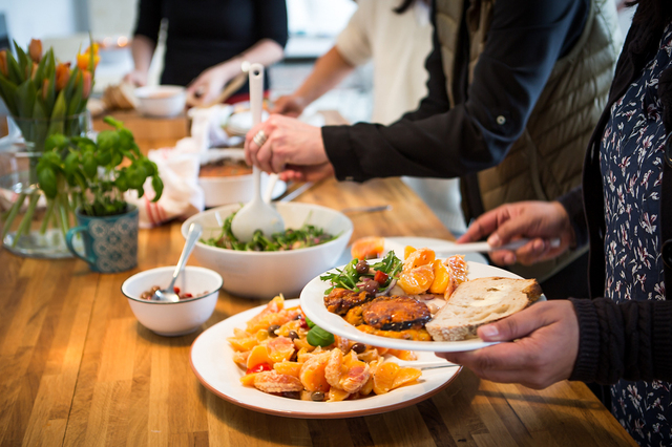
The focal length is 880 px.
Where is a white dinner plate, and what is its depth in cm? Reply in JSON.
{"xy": [256, 400], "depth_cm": 97.1}
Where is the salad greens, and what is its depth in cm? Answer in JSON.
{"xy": [271, 241], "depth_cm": 129.8}
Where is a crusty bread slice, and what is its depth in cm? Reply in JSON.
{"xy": [481, 305], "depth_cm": 92.2}
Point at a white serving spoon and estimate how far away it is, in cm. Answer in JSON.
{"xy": [256, 207], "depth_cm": 131.2}
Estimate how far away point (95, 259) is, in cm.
133.1
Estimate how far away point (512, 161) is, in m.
1.55
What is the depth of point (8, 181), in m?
1.42
